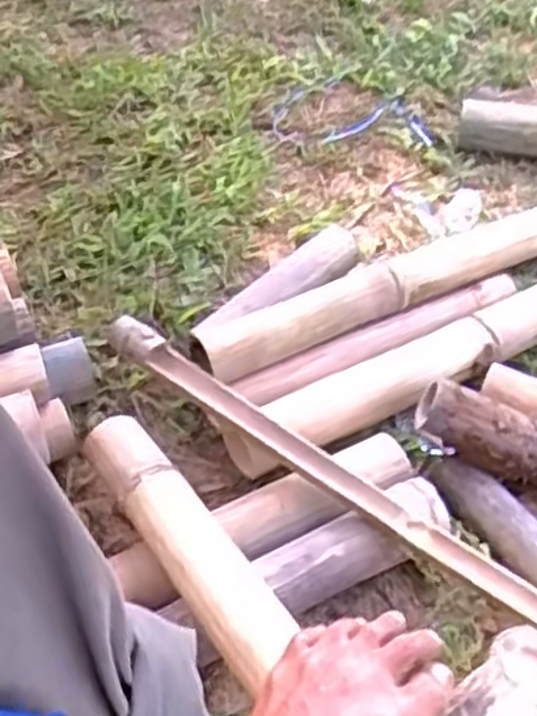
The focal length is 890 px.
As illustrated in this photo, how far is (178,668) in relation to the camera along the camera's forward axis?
43.9cm

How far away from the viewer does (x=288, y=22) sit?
1.360 metres

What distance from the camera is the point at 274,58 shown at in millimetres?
1288

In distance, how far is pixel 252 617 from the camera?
2.359ft

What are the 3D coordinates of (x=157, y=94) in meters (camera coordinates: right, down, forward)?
(-0.153, -0.364, 1.213)

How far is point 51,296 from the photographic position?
0.997 metres

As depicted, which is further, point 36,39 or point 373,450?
point 36,39

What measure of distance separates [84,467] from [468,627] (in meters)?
0.390

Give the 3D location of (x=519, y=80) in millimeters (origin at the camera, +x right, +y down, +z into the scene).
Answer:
(382, -423, 1327)

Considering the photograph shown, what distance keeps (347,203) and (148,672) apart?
2.705ft

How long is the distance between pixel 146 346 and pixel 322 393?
181mm

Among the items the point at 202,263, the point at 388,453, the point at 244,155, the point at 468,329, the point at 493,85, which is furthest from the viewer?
the point at 493,85

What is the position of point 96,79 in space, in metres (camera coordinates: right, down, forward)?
(-0.235, -0.380, 1.195)

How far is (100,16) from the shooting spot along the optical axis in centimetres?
134.9

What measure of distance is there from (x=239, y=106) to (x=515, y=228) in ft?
1.416

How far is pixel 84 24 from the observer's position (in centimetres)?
134.1

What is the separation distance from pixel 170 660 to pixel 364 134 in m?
0.934

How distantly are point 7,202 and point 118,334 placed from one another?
0.323 metres

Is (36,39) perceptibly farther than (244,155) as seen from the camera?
Yes

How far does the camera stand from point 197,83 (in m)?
1.245

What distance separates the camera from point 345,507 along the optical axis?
804mm

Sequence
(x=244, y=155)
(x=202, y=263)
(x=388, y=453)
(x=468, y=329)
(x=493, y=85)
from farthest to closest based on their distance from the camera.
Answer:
(x=493, y=85), (x=244, y=155), (x=202, y=263), (x=468, y=329), (x=388, y=453)

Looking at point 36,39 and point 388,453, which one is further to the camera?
point 36,39
